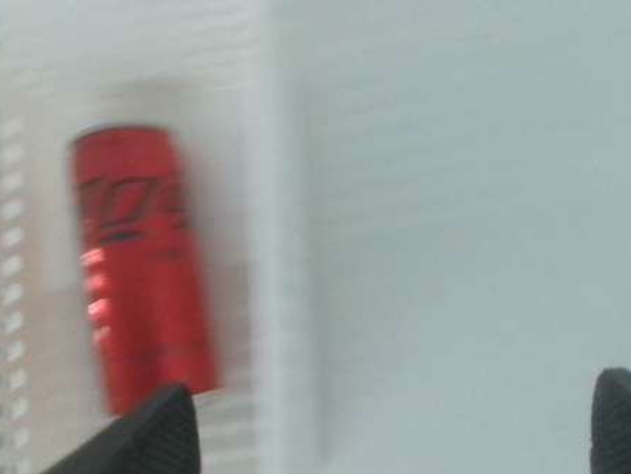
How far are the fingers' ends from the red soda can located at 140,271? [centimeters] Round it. ~23 centimeters.
